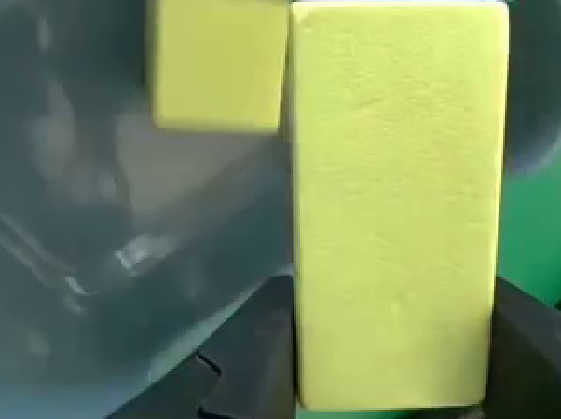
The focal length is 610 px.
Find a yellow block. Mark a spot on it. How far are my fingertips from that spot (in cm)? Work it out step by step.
Where the fingertips would meet: at (398, 307), depth ≈ 10.9 cm
Yellow block: at (396, 60), depth ≈ 8.0 cm
Ahead = object depth − fingertip depth = 8.0 − 10.9 = -2.9 cm
Right of the fingertips ≈ -0.3 cm
Down from the fingertips ≈ -3.8 cm
Straight-line distance = √(ahead² + right² + down²) = √((-2.9)² + (-0.3)² + (-3.8)²) = 4.8 cm
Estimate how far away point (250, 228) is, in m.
0.189
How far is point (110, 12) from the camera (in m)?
0.155
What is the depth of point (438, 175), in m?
0.084
